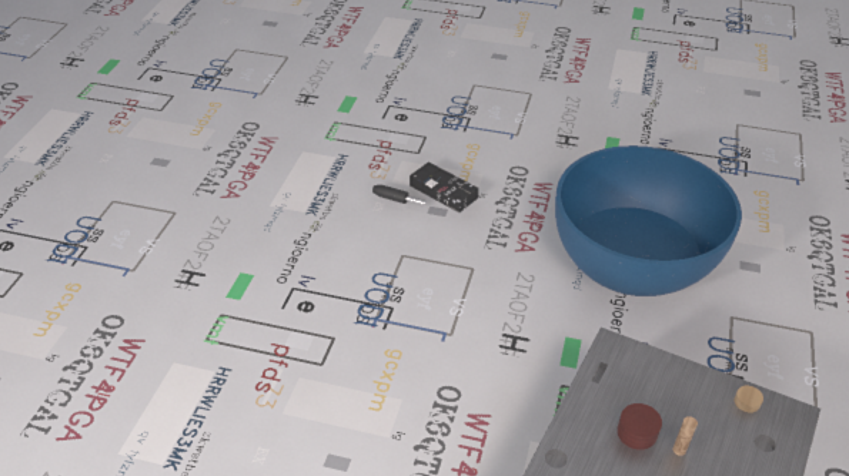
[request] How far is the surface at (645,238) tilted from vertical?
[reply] 90°
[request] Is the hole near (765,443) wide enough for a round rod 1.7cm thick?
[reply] no
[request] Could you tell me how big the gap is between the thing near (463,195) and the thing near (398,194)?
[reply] 1.1cm
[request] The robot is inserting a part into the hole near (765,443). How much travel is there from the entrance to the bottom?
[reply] 0.6cm
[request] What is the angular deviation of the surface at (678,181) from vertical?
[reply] 13°
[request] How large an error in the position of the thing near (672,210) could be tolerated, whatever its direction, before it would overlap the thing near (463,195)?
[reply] 7.5cm
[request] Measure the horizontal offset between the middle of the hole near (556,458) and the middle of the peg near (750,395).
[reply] 12.4cm
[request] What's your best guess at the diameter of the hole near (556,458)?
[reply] 1.3cm
